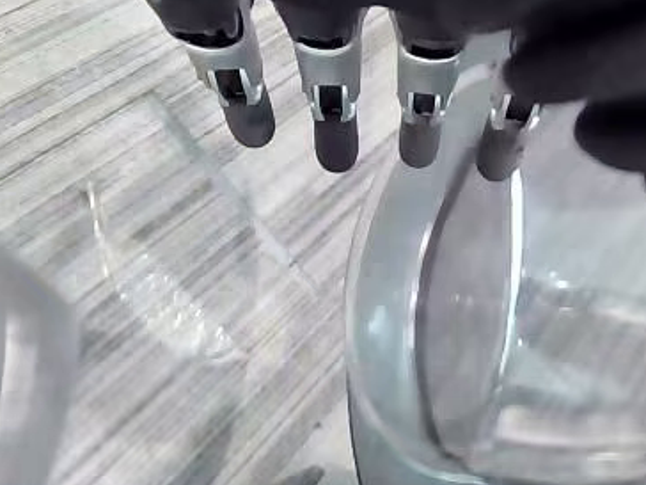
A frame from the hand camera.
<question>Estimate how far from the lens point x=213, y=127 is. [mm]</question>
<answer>701 mm</answer>
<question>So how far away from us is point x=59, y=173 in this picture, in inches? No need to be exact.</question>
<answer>25 in</answer>
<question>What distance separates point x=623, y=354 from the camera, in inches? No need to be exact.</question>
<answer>9 in</answer>
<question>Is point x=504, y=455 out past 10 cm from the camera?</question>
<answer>yes</answer>
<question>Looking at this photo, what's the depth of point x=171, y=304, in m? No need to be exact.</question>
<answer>0.65 m</answer>
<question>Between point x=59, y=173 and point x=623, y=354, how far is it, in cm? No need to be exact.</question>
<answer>59 cm</answer>
